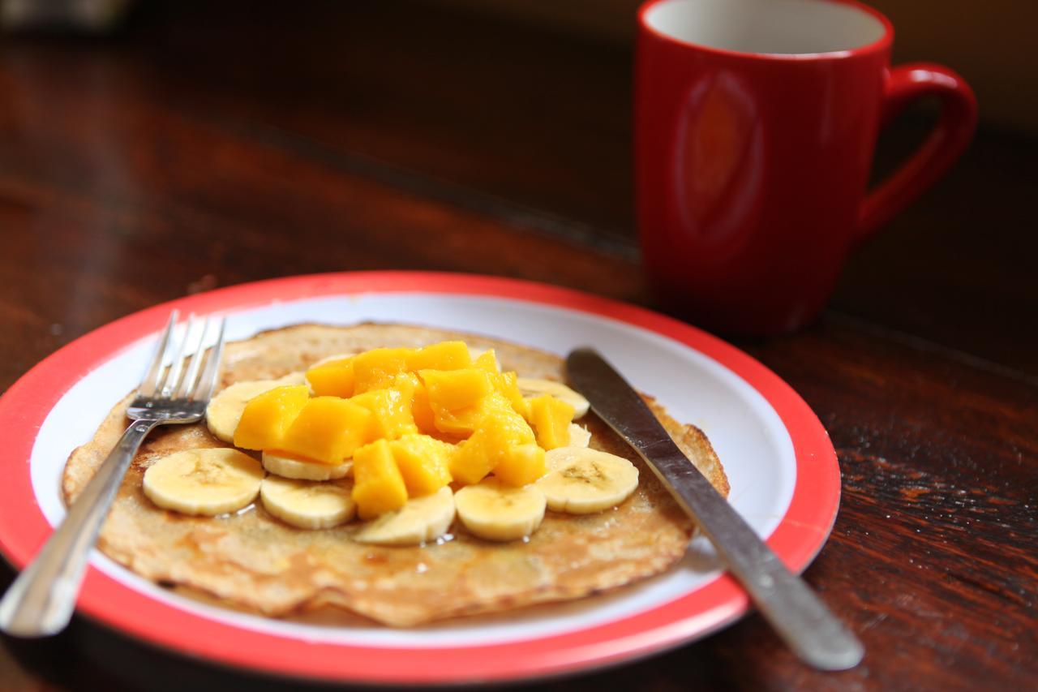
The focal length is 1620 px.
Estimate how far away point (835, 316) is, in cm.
60.2
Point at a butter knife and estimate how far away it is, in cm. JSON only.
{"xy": [718, 520], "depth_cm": 42.4}
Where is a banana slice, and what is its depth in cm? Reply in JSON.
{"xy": [203, 481], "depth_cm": 44.8}
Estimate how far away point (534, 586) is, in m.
0.41
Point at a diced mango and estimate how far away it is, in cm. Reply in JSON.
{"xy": [328, 430], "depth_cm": 44.5}
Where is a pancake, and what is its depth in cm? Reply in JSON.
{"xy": [384, 573], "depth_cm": 42.0}
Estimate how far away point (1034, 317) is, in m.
0.60
